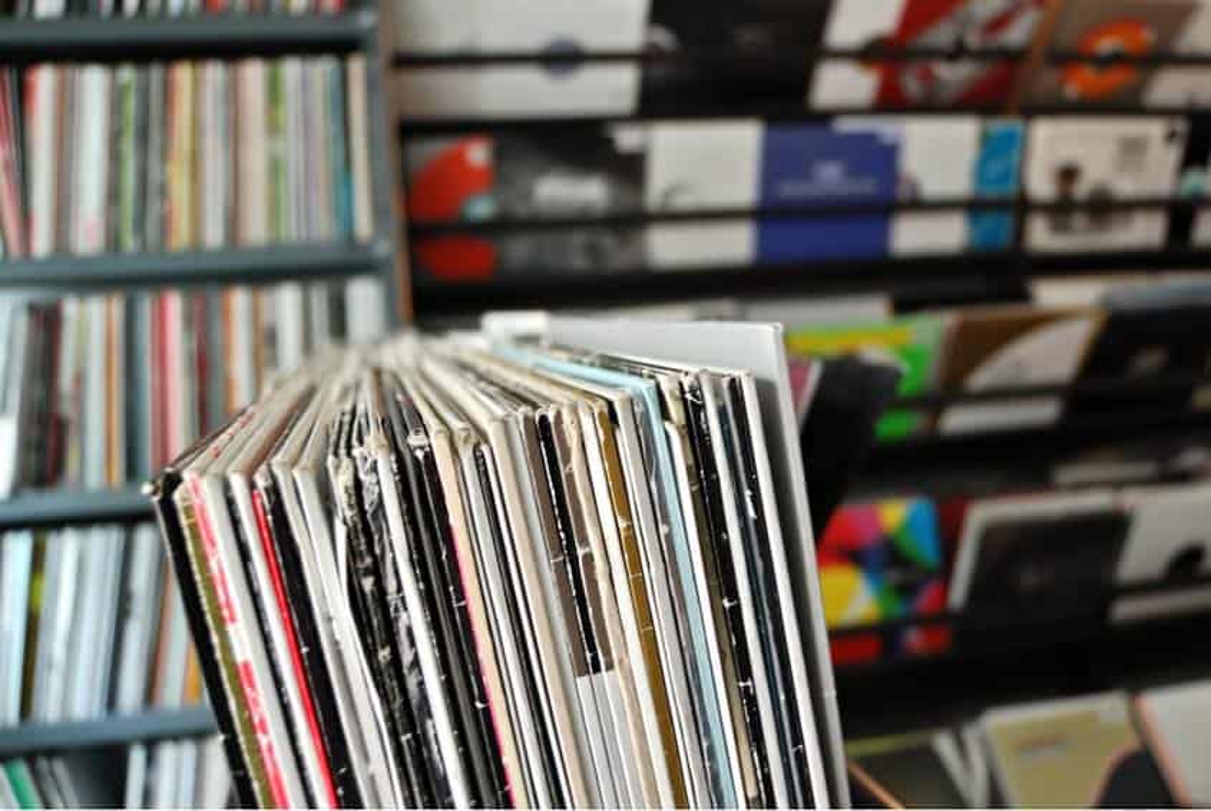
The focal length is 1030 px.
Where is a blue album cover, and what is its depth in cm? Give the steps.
Position in the image: (826, 185)
Opposite edges: (774, 261), (869, 132)
Apparent span = √((869 - 774)² + (261 - 132)²) = 160 px
True span ≈ 36.0 cm
Distance = focal length · true span / apparent span = 1030 · 36.0 / 160 = 231.8 cm
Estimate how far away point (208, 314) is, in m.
1.980
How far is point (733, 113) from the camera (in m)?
2.318
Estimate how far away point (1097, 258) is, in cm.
252.8
